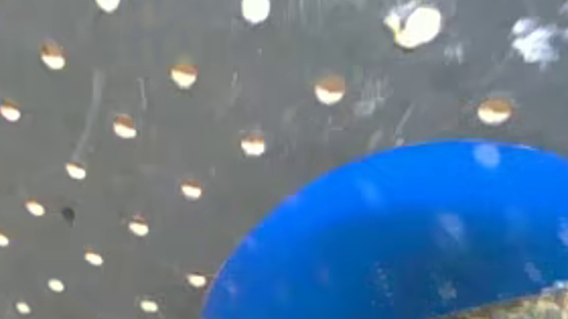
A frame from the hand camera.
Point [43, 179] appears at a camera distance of 6 inches.
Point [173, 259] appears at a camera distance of 6 inches.
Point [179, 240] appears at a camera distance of 6 inches.
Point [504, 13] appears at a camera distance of 4 inches.
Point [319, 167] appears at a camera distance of 5 inches.
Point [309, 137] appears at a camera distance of 5 inches.
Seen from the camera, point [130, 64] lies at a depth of 5 inches.
